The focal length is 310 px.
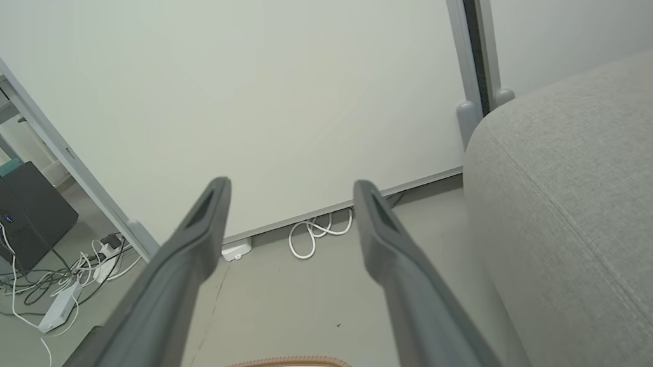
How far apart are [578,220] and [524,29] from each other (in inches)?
20.79

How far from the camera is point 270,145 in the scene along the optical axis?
76.1cm

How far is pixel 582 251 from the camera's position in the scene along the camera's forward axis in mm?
256

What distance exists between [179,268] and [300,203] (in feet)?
2.582

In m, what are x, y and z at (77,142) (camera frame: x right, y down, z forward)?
(-0.654, -0.108, 0.742)

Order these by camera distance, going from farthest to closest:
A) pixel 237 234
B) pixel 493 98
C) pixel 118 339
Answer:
pixel 237 234 → pixel 493 98 → pixel 118 339

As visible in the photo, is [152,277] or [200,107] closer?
[152,277]

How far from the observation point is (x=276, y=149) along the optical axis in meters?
0.765

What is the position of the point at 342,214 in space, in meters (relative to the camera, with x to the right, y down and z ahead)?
(0.042, 0.093, 0.939)

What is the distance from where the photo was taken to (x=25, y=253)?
4.831ft

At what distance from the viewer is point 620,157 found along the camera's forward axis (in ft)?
0.922

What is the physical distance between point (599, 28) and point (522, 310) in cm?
61.8

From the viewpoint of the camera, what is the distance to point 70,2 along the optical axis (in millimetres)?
571

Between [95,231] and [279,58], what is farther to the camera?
[95,231]

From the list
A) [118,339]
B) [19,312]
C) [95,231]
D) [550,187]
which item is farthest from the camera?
[95,231]

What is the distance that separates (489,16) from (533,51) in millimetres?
123

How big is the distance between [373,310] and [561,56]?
65.0 centimetres

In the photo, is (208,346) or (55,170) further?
(55,170)

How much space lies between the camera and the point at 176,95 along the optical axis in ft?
2.247

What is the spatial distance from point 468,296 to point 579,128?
38.8 cm

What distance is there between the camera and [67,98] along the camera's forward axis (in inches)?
26.72

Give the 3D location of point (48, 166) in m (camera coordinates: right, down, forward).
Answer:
(-2.232, -0.128, 2.235)

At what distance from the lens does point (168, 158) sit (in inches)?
30.48
